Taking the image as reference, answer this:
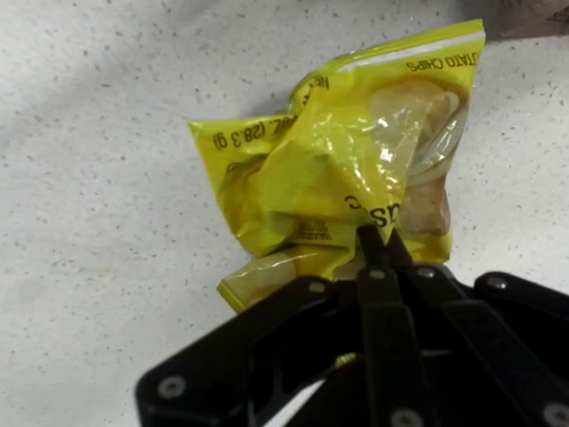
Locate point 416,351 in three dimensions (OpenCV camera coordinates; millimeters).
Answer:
(27, 28, 89)

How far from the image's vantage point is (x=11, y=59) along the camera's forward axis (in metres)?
0.191

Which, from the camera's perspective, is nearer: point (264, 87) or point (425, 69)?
point (425, 69)

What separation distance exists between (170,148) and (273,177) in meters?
0.090

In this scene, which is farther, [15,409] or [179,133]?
[15,409]

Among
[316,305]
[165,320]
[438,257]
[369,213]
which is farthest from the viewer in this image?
[165,320]

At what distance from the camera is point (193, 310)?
27.7 cm

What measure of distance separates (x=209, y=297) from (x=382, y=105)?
17.4cm

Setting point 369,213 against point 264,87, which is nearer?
point 369,213

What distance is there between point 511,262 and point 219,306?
198mm

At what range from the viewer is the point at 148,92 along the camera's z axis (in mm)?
204

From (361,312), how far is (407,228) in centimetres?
7.8

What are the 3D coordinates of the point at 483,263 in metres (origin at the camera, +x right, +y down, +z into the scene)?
(0.135, 0.034, 0.290)

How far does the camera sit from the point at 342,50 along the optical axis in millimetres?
202

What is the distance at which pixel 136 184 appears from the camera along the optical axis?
228mm

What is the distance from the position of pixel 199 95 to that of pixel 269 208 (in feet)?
0.264

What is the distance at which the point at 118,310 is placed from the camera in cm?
27.2

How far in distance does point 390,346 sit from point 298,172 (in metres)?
0.072

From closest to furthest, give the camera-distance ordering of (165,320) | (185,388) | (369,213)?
1. (185,388)
2. (369,213)
3. (165,320)

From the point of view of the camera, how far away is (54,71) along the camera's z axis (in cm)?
19.6

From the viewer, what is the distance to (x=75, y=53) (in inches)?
7.58

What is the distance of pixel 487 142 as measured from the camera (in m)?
0.240

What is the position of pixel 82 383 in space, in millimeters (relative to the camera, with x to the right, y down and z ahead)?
(-139, 117, 304)
